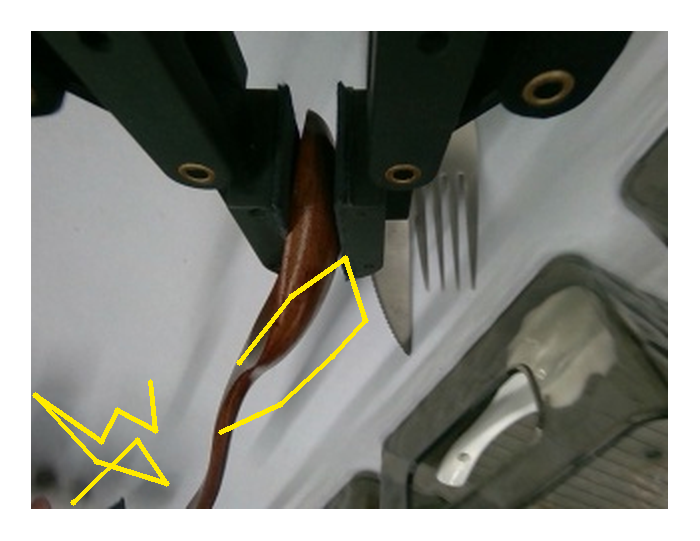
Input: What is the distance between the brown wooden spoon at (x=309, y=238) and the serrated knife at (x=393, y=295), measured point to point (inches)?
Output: That's roughly 4.0in.
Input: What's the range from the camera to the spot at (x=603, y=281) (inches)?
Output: The spot at (x=603, y=281) sits about 6.1in away.
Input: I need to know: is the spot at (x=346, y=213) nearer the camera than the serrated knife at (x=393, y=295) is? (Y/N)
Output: Y
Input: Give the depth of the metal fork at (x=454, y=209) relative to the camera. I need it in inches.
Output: Its depth is about 6.3in.
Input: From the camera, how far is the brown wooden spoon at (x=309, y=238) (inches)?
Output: Roughly 3.5in.
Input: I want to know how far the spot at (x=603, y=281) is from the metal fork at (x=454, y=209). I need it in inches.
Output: ~2.4in
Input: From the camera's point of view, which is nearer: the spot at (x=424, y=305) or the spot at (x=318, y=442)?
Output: The closer one is the spot at (x=424, y=305).
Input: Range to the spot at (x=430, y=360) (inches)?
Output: 8.0in or so.
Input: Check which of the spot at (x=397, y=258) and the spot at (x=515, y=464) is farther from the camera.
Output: The spot at (x=397, y=258) is further away.
